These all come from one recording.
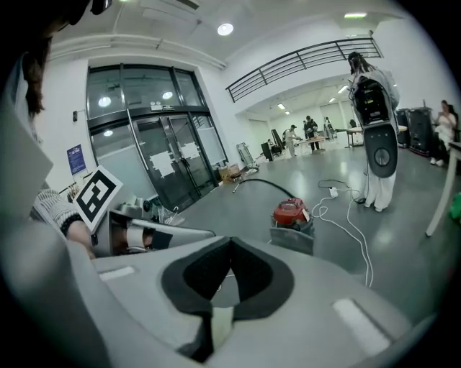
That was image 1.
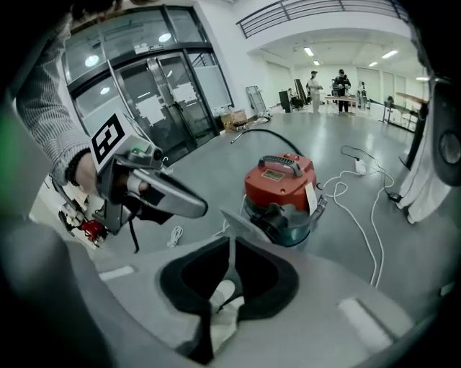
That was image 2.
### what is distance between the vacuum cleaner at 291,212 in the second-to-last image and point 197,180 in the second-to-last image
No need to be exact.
Roughly 2.7 metres

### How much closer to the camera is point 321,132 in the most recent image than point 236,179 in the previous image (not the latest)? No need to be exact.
1.9 metres

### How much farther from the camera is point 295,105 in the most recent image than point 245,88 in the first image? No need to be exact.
0.6 metres

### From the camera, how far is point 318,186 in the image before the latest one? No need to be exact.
Roughly 1.5 metres

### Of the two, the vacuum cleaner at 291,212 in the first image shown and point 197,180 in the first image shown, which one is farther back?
Point 197,180 in the first image shown

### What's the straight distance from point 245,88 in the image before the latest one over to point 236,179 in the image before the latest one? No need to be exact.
Roughly 3.6 metres

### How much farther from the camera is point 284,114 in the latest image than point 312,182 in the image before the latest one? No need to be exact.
1.4 metres

